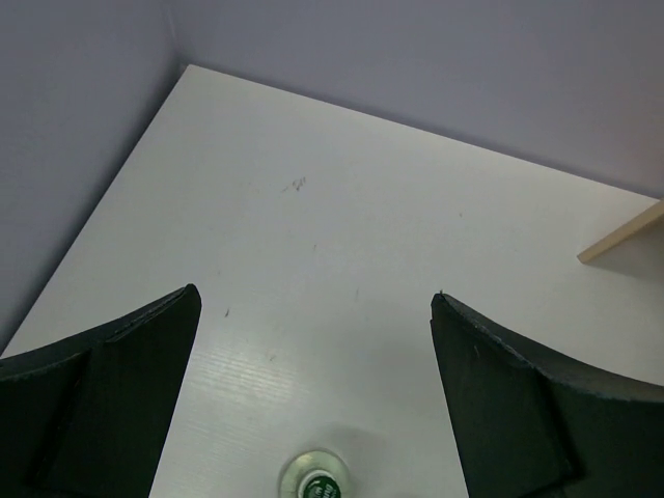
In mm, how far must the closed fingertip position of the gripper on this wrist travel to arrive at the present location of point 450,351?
51

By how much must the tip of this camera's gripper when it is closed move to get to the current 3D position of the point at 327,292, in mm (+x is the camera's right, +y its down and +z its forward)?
(2, 35, 379)

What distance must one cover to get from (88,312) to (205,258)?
0.492ft

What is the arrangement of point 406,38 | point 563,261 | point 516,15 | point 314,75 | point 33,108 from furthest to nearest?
point 314,75
point 563,261
point 406,38
point 516,15
point 33,108

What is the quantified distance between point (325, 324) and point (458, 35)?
0.414 metres

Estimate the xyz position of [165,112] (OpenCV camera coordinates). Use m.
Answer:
(-0.257, -0.217, 0.629)

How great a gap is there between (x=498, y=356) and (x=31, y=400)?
0.296 feet

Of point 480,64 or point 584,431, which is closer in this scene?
point 584,431

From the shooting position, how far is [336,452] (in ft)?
1.458

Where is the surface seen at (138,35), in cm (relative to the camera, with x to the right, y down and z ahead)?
(-26.5, -29.8, 55.5)

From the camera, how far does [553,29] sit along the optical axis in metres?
0.492

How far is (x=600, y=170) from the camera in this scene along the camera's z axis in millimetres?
653

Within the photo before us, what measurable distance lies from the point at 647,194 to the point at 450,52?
1.382 feet

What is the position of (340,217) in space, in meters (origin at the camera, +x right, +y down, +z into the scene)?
(0.015, -0.049, 0.580)

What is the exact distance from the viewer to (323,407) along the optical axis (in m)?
0.465

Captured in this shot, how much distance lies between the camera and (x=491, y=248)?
23.06 inches

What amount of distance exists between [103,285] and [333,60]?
0.452m

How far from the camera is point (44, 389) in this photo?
70 millimetres

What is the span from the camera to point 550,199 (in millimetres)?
639

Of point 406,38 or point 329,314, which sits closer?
point 329,314

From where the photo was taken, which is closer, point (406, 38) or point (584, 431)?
point (584, 431)

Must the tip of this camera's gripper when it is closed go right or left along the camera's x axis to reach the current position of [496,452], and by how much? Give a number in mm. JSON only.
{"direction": "right", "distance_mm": 43}

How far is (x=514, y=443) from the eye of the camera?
0.082 meters

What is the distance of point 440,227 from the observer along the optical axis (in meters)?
0.591

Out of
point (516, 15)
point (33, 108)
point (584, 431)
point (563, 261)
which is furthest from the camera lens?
point (563, 261)

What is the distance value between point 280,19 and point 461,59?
0.262 m

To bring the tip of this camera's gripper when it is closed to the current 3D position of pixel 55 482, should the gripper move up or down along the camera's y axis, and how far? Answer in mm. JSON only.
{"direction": "down", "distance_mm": 26}
